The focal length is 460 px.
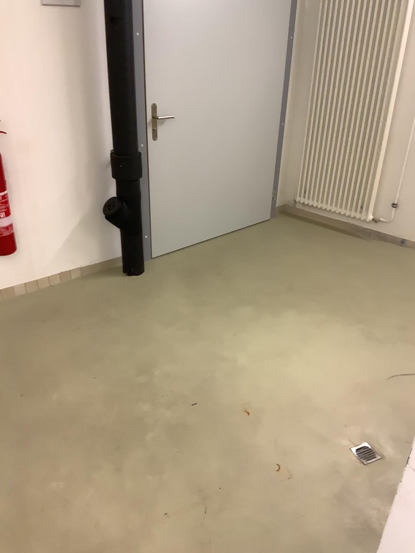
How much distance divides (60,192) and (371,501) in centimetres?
234

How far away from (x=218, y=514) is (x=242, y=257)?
7.00 feet

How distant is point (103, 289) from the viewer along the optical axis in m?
3.02

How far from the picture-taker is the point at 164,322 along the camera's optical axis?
107 inches

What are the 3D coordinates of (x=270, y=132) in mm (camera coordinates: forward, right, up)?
(3859, 532, 1162)

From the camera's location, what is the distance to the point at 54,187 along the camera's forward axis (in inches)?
111

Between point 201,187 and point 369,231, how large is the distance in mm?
1482

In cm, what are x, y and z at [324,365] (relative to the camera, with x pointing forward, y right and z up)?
(240, 61, -49)

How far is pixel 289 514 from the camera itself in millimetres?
1636

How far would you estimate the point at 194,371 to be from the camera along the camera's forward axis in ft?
7.64

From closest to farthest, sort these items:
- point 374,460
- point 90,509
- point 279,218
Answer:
point 90,509, point 374,460, point 279,218

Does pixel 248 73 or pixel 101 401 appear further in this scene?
pixel 248 73

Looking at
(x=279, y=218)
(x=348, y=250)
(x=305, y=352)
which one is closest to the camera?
(x=305, y=352)

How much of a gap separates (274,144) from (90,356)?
2.59m

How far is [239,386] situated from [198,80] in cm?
210

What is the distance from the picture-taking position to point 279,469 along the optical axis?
5.94ft

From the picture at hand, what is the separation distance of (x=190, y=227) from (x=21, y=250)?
131 cm

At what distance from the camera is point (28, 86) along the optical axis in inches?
99.4

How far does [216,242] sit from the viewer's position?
12.3 ft

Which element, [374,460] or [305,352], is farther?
[305,352]

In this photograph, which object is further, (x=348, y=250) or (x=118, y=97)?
(x=348, y=250)

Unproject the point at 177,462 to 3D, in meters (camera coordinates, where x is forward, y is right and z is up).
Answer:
(1.83, -0.12, -0.76)

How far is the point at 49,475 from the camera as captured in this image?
5.75 ft
